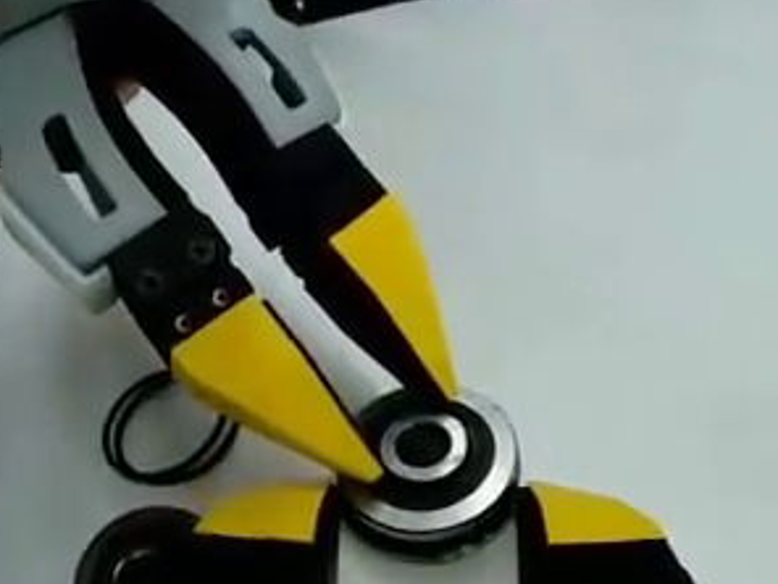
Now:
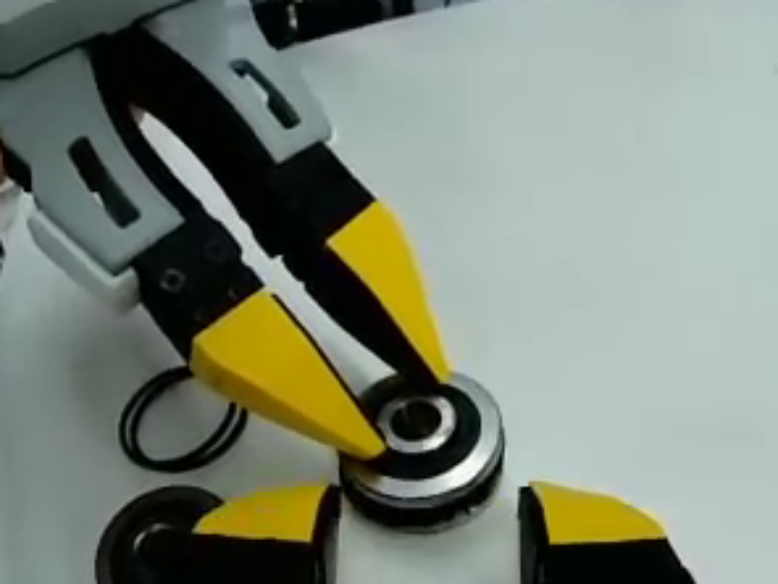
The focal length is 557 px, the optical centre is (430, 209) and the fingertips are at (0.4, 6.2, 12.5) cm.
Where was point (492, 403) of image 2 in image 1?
[508, 427]
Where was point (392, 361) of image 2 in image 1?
[398, 373]
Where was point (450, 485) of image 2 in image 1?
[459, 517]
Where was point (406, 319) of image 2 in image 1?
[413, 329]
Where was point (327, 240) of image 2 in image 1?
[330, 238]
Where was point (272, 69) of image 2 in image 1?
[277, 41]
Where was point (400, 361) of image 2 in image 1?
[407, 374]
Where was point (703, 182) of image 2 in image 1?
[723, 183]
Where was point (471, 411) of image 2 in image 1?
[485, 435]
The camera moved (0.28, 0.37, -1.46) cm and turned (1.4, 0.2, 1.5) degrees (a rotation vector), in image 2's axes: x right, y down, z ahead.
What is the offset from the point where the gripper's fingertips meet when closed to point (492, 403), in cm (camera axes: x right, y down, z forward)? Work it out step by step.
Same point in image 1: (508, 427)
Lens distortion: small
Without the rotation = (508, 427) rotated by (-1.4, -0.2, -1.5) degrees = (513, 441)
Shift in y = 441 - 403 = 38 px
Pixels from centre = 441 - 209 = 232 px
Depth = (focal length * move down - pixels from centre * move ahead) / shift = (557 * 0.37 - 232 * (-1.46)) / 38 = (206.09 - (-338.72)) / 38 = 544.81 / 38 = 14.3 cm
Right of the camera: about 1.7 cm
Down from the camera: about 5.2 cm
From the fingertips = (right, down, depth) - fingertips = (1.7, 5.2, 14.3) - (0.4, 6.2, 12.5) = (1.3, -1.0, 1.8) cm
Is that point where the fingertips would close? no
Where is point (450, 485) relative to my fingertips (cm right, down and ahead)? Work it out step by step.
Same point in image 1: (459, 517)
Lens distortion: too large to triangulate
Depth: about 11.6 cm
Right of the camera: about 0.5 cm
Down from the camera: about 6.3 cm
From the fingertips = (right, down, depth) - fingertips = (0.5, 6.3, 11.6) - (0.4, 6.2, 12.5) = (0.1, 0.1, -0.9) cm
Is that point where the fingertips would close? yes
